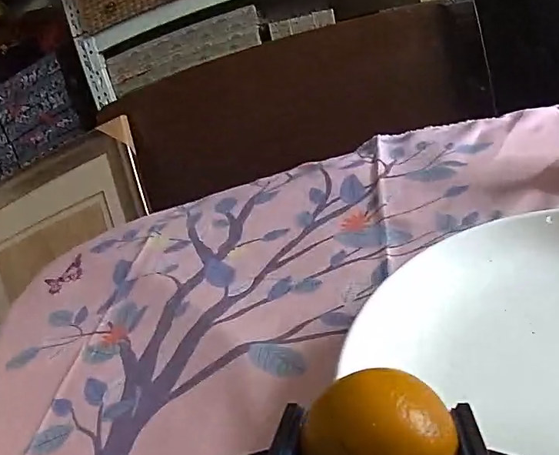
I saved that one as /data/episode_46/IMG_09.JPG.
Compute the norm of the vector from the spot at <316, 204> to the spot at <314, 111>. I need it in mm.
687
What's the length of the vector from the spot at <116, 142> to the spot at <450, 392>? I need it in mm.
1064
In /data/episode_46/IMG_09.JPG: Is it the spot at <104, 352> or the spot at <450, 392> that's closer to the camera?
spot at <450, 392>
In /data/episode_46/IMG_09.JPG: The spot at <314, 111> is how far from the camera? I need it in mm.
1104
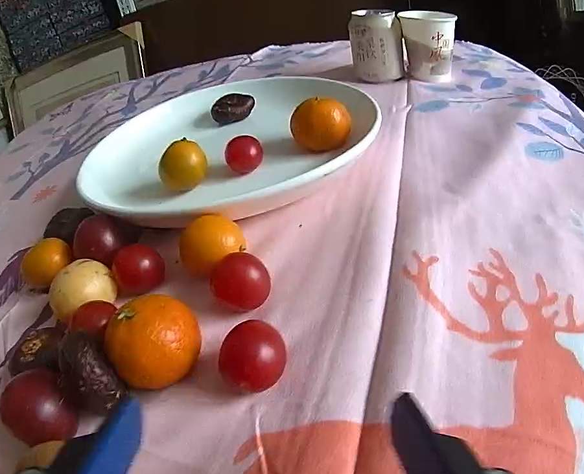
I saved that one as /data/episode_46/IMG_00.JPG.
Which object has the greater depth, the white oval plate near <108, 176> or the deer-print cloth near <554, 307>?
white oval plate
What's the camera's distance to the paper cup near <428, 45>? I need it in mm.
417
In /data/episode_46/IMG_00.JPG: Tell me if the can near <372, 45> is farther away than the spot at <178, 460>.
yes
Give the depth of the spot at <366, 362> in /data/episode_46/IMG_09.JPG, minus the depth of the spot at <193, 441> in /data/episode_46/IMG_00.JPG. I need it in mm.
64
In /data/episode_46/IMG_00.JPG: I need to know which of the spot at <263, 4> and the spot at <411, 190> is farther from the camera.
spot at <263, 4>
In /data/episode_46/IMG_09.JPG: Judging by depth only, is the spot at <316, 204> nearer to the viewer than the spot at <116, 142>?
yes
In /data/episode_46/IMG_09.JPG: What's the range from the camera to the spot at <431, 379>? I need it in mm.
215
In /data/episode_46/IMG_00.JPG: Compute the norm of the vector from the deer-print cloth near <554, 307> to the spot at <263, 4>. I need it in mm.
1233
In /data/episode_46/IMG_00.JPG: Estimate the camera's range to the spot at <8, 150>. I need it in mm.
566
